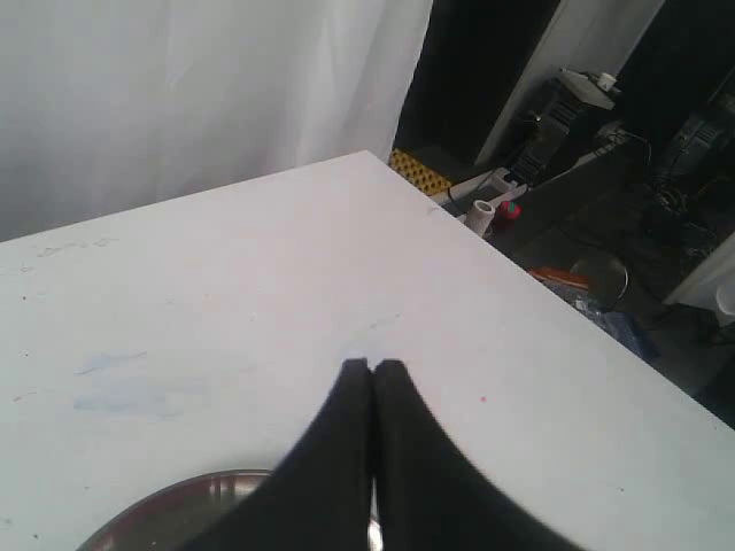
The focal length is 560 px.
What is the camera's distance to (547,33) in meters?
2.10

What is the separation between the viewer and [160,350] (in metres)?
0.48

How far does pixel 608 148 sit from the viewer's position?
3.14 metres

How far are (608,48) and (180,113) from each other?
8.591 feet

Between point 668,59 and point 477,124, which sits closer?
point 477,124

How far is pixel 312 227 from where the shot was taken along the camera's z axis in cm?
68.3

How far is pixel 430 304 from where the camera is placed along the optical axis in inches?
24.90

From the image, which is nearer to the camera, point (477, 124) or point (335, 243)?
point (335, 243)

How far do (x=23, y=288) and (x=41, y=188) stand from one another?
0.14 m

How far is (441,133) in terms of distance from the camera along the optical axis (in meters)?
2.43

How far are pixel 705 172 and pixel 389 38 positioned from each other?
2.78m

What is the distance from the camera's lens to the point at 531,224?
7.528 feet

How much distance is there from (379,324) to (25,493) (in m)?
0.33

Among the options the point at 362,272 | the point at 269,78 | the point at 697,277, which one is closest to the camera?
the point at 362,272

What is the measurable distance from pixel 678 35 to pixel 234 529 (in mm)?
3493

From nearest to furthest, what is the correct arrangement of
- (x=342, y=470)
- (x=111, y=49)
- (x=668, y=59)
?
(x=342, y=470), (x=111, y=49), (x=668, y=59)

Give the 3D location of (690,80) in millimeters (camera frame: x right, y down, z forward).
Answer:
(1686, -876, 2962)

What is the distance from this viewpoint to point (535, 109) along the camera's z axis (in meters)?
2.35

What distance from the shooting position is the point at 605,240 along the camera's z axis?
2.46m

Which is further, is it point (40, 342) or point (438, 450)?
point (40, 342)

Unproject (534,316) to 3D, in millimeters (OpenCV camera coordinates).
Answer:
(203, 80, 682)

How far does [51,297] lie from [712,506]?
63.8 centimetres

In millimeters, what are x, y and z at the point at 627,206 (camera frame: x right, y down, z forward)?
(1299, -217, 2824)
